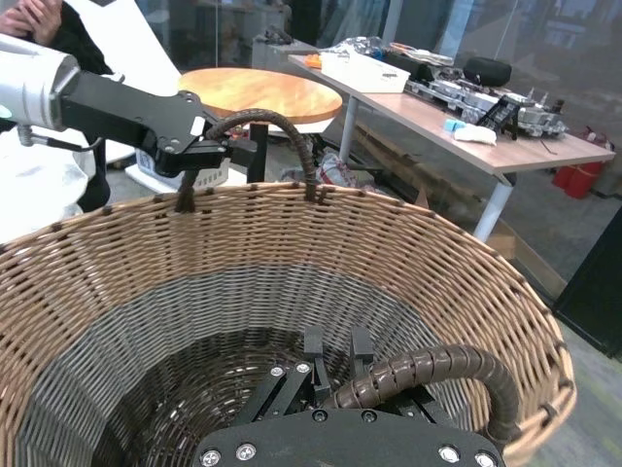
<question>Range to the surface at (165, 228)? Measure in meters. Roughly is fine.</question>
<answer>Estimated at 0.3 meters.</answer>
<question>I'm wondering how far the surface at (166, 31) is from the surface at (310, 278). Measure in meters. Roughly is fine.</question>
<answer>4.2 meters or so.</answer>
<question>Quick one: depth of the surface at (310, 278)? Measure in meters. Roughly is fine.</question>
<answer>The surface at (310, 278) sits about 0.4 meters away.</answer>
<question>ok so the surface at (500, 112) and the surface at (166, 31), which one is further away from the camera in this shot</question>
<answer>The surface at (166, 31) is farther.</answer>
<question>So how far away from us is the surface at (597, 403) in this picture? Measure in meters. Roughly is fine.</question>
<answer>That's 1.3 meters.</answer>
